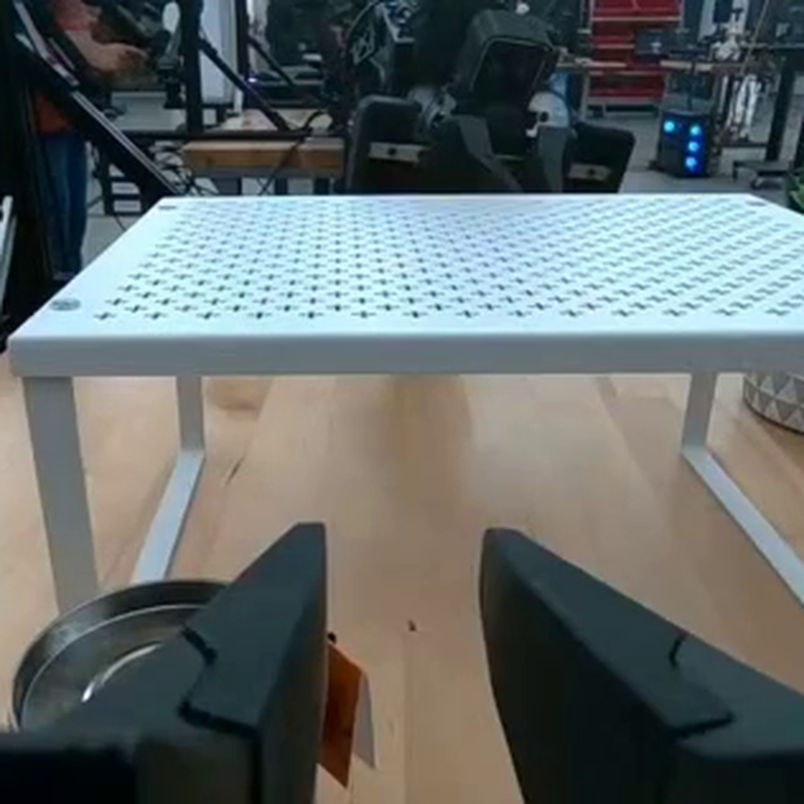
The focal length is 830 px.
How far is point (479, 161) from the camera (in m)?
0.51
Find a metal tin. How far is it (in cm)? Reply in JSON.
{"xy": [120, 627], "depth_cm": 22.3}
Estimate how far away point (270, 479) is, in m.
0.48
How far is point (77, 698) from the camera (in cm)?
20.1
